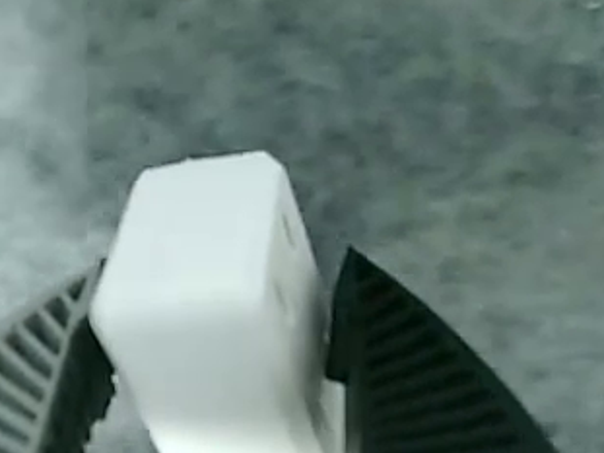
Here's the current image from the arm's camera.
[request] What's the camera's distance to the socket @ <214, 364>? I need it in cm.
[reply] 10.0 cm
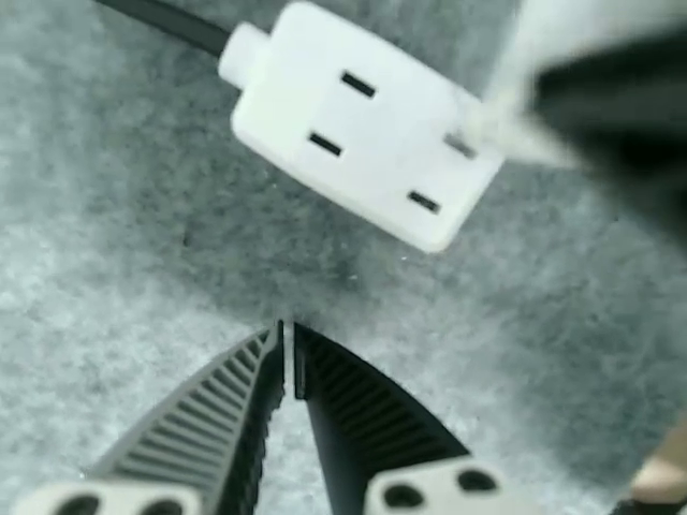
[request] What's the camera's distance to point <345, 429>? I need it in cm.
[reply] 8.5 cm
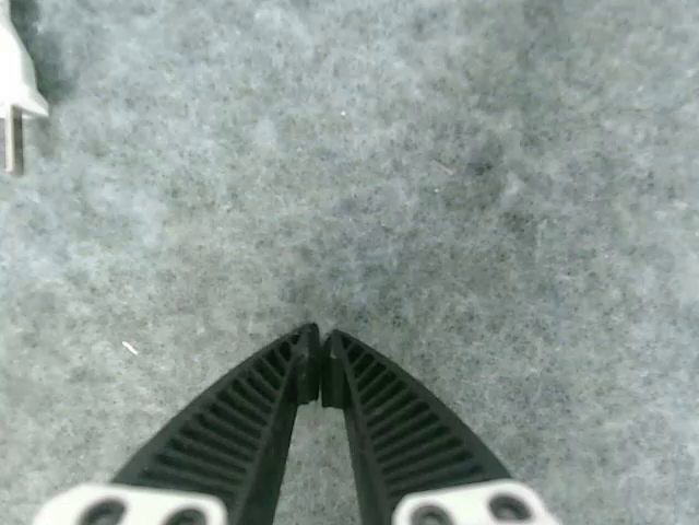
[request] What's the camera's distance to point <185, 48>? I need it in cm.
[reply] 12.3 cm
